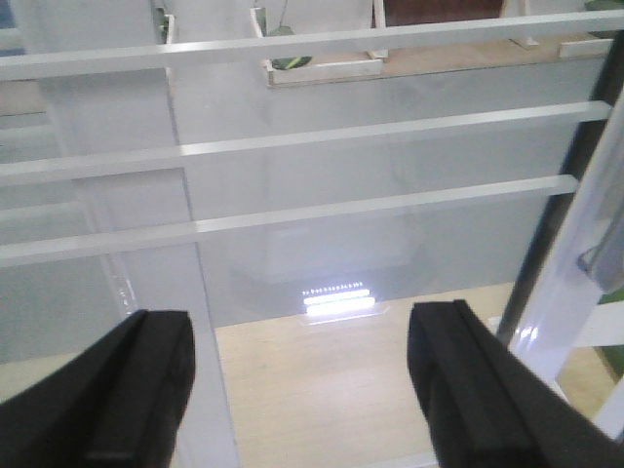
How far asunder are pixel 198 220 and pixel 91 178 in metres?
0.09

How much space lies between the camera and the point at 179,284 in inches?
15.29

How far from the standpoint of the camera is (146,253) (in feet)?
1.32

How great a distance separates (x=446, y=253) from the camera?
0.44m

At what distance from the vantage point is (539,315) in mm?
488

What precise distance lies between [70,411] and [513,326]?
497 mm

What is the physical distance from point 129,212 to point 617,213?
396 mm

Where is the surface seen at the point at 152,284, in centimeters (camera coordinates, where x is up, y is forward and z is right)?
(-5.7, 39.2, -12.0)

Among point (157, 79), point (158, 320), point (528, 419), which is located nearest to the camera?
point (528, 419)

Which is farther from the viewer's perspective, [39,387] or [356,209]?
[356,209]

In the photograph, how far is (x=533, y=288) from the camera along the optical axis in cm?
45.6

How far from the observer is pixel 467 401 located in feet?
0.27

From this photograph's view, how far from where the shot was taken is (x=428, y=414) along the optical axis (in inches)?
4.12

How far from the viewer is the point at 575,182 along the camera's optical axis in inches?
16.17

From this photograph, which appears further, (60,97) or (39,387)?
(60,97)

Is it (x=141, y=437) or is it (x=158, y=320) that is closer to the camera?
(x=141, y=437)

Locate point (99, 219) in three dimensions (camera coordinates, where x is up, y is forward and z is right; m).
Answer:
(-0.004, 0.386, -0.160)

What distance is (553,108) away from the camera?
0.40 metres

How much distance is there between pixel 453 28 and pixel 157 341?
326 mm

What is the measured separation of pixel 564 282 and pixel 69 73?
45.2 cm

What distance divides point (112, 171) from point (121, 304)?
0.332ft

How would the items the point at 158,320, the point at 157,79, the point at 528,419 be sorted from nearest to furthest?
1. the point at 528,419
2. the point at 158,320
3. the point at 157,79

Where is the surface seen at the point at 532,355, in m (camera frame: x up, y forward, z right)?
(-0.157, 0.540, 0.258)
